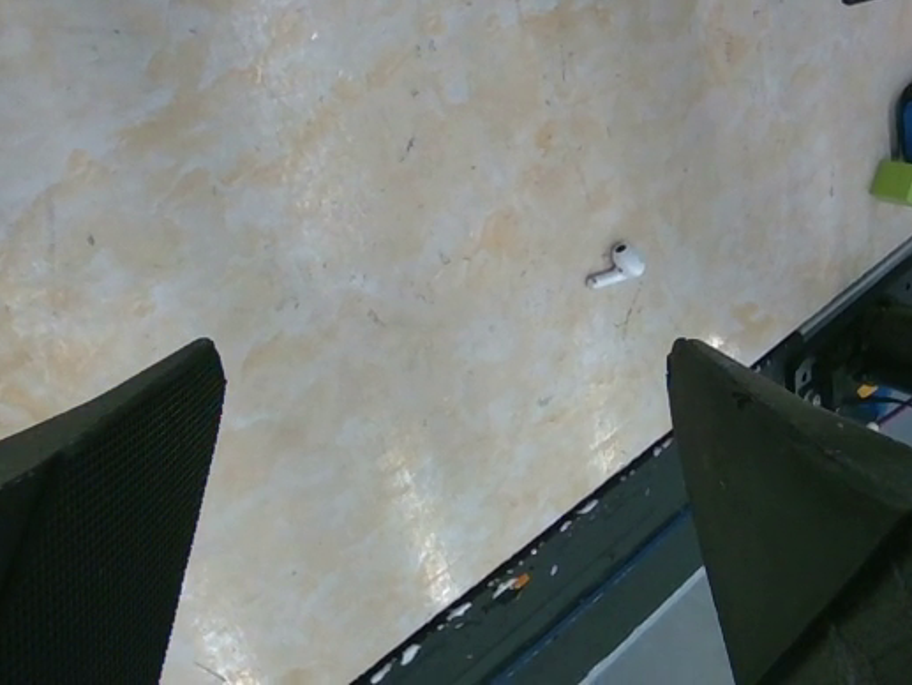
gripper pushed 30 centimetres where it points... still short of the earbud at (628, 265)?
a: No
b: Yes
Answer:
a
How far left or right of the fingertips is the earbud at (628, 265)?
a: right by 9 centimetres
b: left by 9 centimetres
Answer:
a
